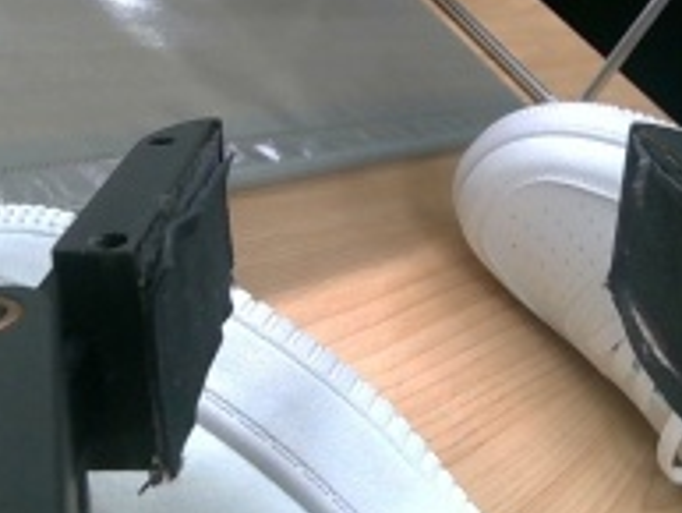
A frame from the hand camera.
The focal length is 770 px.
camera depth of the spot at (326, 270):
0.332 m
farther-by the spot at (8, 93) vs the spot at (146, 341):
0.240 m
distance the spot at (404, 136) to the spot at (146, 341):
0.356 m
